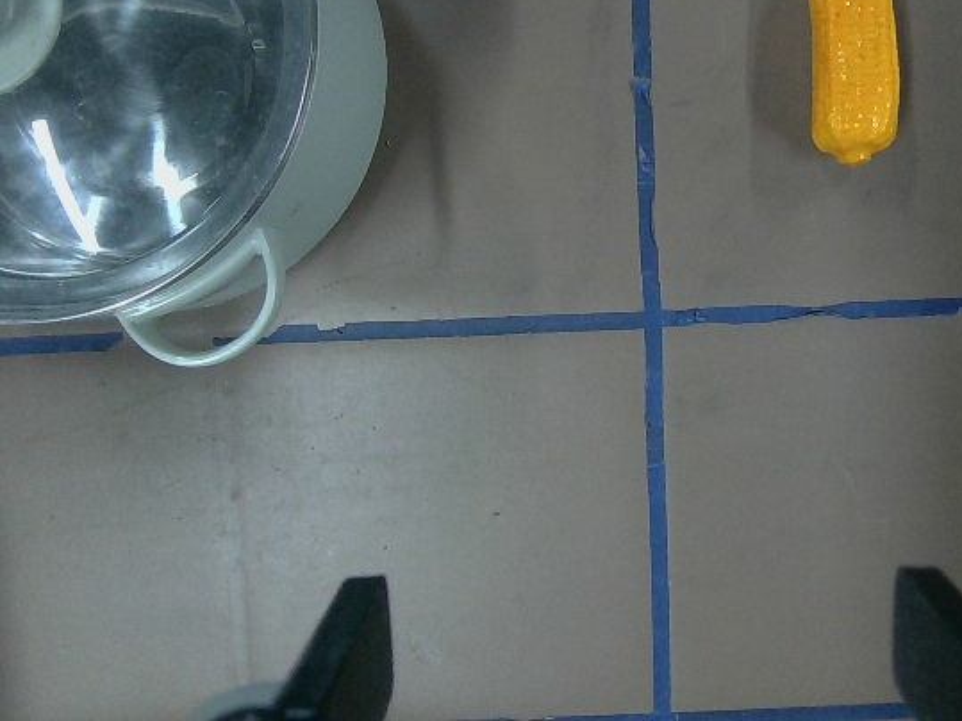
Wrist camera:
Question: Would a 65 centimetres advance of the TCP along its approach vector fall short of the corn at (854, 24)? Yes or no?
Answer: No.

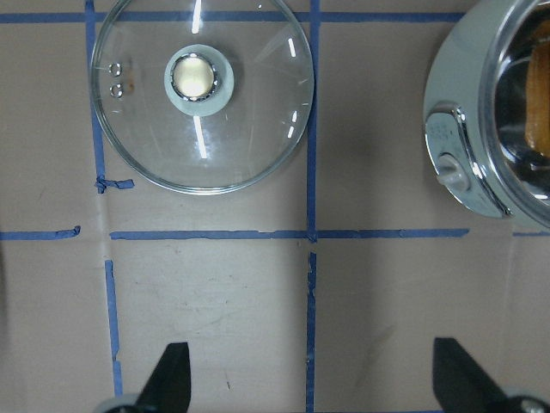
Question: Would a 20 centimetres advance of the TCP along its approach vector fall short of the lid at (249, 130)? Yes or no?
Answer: Yes.

